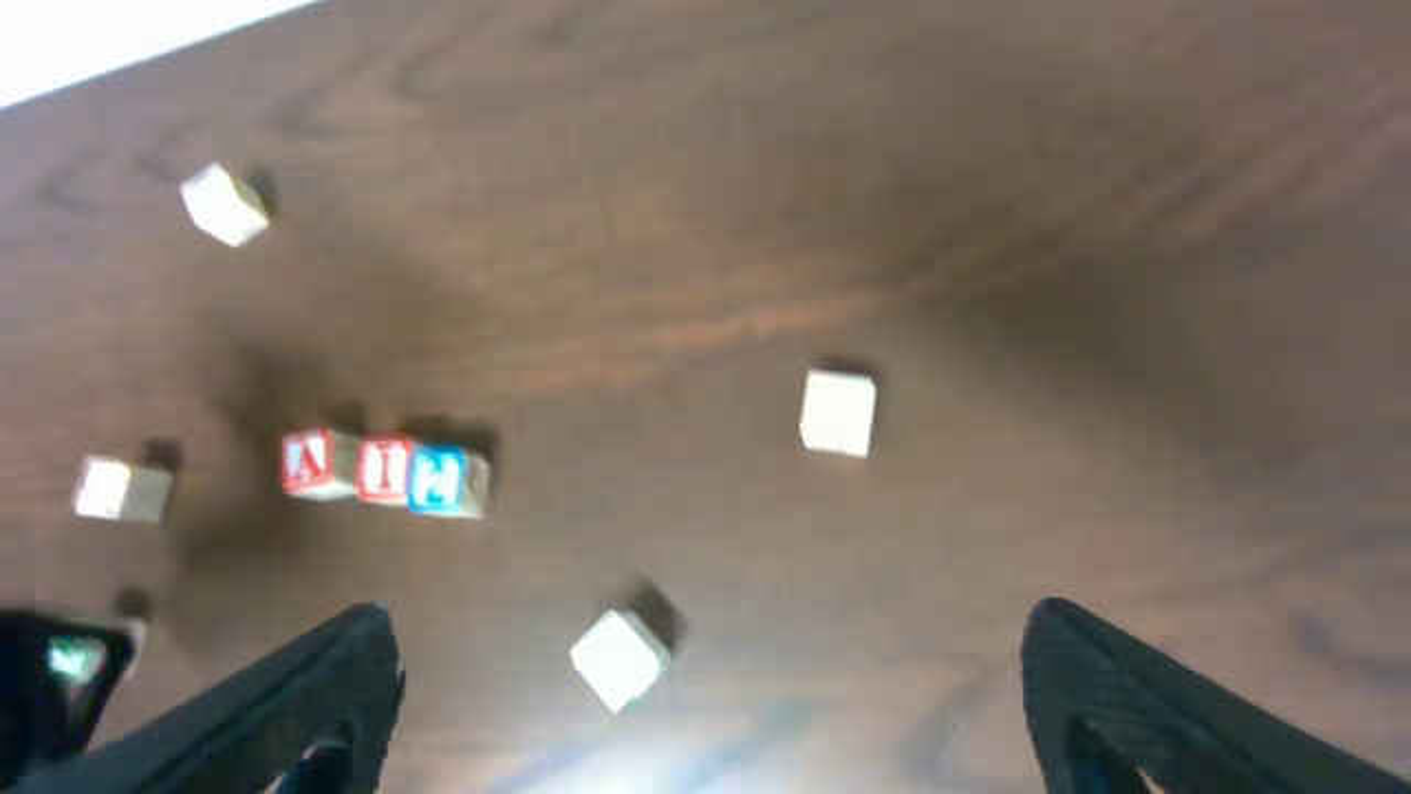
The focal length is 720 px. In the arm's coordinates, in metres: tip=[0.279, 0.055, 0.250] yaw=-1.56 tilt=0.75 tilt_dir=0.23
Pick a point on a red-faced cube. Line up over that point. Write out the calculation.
Red-faced cube: at (384, 462)
Spot straight below the gripper: (812, 624)
Offset right in the image ≈ -0.217 m
Offset up in the image ≈ 0.080 m
Image right, in the arm's axes = (cos(yaw), sin(yaw)) = (cos(-1.56), sin(-1.56)) = (0.011, -1.000)
Image up, in the arm's axes = (-sin(yaw), cos(yaw)) = (1.000, 0.011)
Move = offset right · image right + offset up · image up = -0.217 · (0.011, -1.000) + 0.080 · (1.000, 0.011) = (0.078, 0.218) m
Target = tip + move = (0.279, 0.055) + (0.078, 0.218) = (0.357, 0.273) m
Distance to move = √(0.078² + 0.218²) = 0.232 m
Already lined up (within 0.02 m)? 0.232 ≥ 0.02, so no
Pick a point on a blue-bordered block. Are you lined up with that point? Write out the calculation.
Blue-bordered block: at (448, 473)
Spot straight below the gripper: (812, 624)
Offset right in the image ≈ -0.179 m
Offset up in the image ≈ 0.073 m
Image right, in the arm's axes = (cos(yaw), sin(yaw)) = (cos(-1.56), sin(-1.56)) = (0.011, -1.000)
Image up, in the arm's axes = (-sin(yaw), cos(yaw)) = (1.000, 0.011)
Move = offset right · image right + offset up · image up = -0.179 · (0.011, -1.000) + 0.073 · (1.000, 0.011) = (0.071, 0.180) m
Target = tip + move = (0.279, 0.055) + (0.071, 0.180) = (0.350, 0.235) m
Distance to move = √(0.071² + 0.180²) = 0.193 m
Lined up (within 0.02 m)? 0.193 ≥ 0.02, so no
